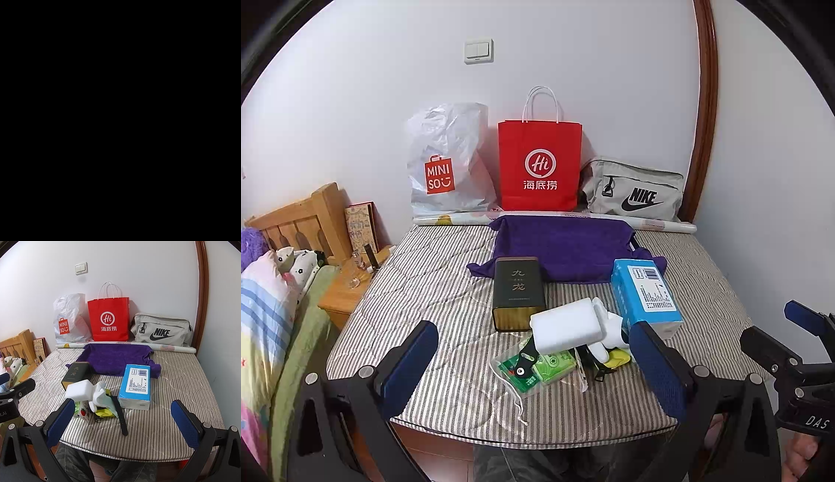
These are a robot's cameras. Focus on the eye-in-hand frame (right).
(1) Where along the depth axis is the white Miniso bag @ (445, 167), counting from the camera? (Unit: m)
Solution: 0.531 m.
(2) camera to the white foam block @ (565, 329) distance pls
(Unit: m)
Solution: 0.259 m.
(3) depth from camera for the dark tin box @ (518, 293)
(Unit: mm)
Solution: 340 mm.
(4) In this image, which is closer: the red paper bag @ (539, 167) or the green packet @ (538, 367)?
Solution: The green packet.
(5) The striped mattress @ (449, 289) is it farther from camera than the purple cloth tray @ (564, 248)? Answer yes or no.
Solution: No.
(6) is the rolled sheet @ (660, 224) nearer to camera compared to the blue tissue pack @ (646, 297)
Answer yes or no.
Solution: No.
